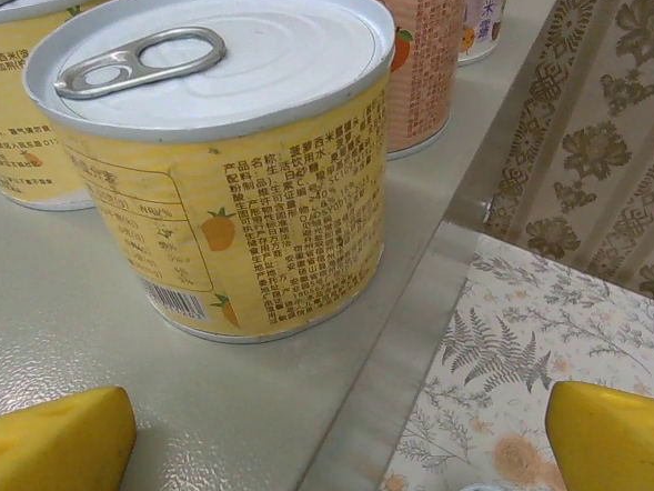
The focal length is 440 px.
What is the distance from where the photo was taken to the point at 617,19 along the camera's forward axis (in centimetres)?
38.3

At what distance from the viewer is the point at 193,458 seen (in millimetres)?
92

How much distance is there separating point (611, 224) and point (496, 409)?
0.264m

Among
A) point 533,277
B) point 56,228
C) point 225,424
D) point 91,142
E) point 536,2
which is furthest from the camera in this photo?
point 533,277

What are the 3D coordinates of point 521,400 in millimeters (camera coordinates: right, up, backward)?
(203, -162, -447)

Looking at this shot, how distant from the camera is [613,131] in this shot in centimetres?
44.5

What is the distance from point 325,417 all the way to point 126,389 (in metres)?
0.048

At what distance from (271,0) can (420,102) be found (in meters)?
0.062

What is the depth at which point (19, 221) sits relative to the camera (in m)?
0.144

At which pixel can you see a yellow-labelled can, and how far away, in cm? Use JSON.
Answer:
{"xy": [215, 153], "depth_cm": 7.1}

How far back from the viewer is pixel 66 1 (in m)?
0.109

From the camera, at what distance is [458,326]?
1.667 ft

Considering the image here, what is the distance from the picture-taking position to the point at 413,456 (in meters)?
0.416

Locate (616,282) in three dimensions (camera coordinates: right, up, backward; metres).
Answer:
(0.379, -0.049, -0.554)

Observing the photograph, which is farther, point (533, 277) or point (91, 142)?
point (533, 277)

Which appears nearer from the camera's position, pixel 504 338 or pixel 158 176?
pixel 158 176

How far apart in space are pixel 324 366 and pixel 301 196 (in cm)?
4.5

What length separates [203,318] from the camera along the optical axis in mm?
104
